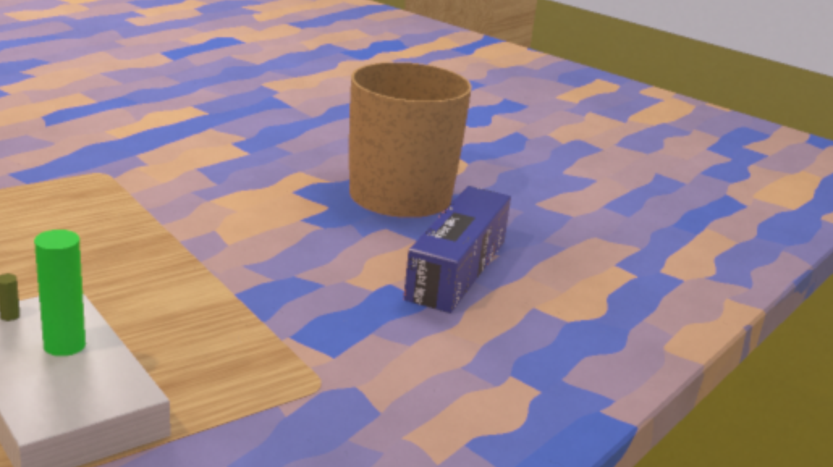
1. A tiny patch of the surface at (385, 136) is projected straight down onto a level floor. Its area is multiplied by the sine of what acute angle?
2 degrees
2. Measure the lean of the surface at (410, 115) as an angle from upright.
1 degree
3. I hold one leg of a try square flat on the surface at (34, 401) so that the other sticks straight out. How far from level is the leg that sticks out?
90 degrees
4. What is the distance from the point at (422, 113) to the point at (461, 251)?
4.7 in
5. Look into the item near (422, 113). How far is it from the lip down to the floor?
3.3 in
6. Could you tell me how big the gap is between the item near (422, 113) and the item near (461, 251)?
1.1 in
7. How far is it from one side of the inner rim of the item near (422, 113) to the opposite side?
3.1 in
